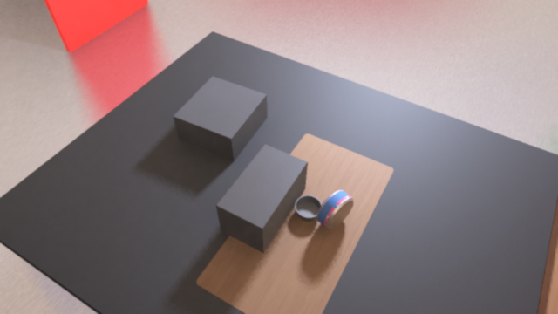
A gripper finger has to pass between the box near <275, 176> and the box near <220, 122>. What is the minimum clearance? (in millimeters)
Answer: 85
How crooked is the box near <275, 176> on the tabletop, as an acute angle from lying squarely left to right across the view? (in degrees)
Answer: 61
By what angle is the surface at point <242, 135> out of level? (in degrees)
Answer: 90
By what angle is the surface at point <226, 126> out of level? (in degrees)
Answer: 0
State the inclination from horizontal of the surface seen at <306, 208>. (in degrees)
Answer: 0
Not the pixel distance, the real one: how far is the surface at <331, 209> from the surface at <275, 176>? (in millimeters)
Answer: 137
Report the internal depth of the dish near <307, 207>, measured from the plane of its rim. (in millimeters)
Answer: 19
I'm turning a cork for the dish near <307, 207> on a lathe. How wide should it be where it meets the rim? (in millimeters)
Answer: 56
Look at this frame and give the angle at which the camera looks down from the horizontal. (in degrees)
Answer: 49
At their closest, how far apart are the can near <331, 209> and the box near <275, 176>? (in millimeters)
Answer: 64
